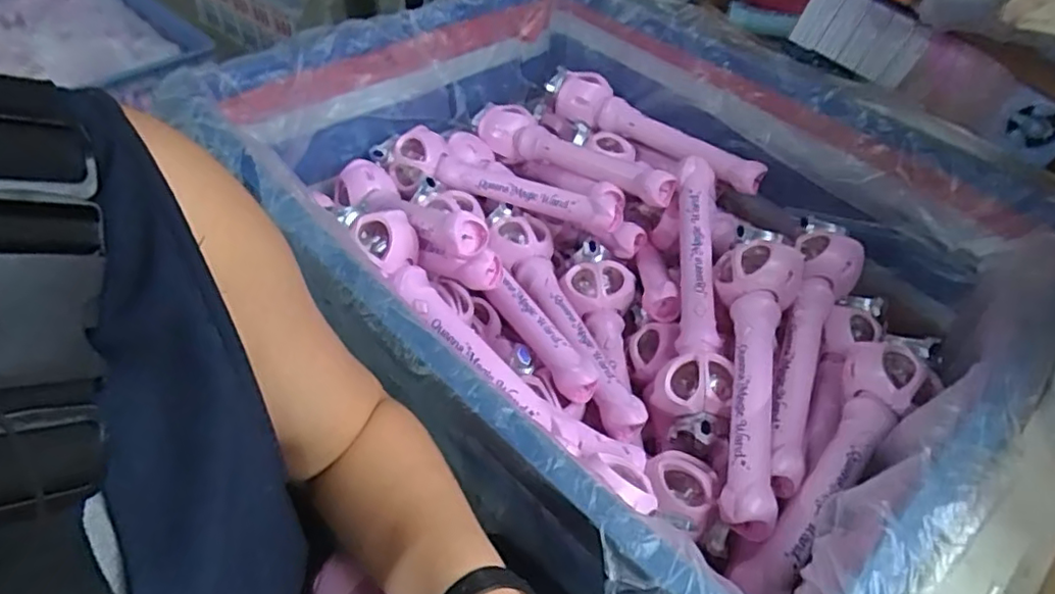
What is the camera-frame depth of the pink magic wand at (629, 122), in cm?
90.7
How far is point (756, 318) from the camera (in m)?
0.612
